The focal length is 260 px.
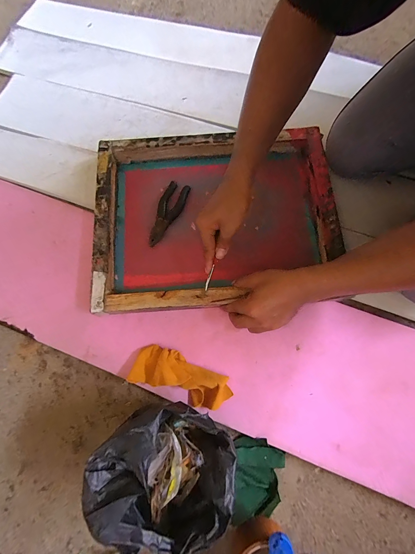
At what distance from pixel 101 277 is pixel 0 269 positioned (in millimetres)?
229

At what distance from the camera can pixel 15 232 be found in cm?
53.0

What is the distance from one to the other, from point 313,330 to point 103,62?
77.3 centimetres

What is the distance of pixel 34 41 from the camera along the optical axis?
633 millimetres

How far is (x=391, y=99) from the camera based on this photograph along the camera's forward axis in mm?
446

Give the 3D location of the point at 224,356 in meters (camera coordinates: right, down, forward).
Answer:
(0.030, 0.141, 0.456)

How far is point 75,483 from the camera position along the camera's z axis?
1.389ft

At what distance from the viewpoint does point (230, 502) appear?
0.310 metres

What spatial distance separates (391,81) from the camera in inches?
16.95

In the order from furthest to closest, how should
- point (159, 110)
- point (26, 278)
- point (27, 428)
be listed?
1. point (159, 110)
2. point (26, 278)
3. point (27, 428)

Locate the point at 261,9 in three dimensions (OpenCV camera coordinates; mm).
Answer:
(145, -714, 681)

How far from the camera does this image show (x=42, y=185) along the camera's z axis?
0.541 meters

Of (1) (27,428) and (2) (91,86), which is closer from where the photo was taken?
(1) (27,428)

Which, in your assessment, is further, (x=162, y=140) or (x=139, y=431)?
(x=162, y=140)

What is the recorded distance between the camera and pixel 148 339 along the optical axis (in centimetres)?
46.8

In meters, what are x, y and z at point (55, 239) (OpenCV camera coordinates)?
(-0.313, -0.078, 0.524)

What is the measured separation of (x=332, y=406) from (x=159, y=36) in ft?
2.915

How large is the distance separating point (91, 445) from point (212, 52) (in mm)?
883

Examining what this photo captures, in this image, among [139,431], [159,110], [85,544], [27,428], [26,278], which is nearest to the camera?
[139,431]

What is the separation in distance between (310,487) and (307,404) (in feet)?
0.419

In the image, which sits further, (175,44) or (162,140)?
(175,44)

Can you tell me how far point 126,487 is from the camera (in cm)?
29.2

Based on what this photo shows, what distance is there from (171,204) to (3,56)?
0.585 m
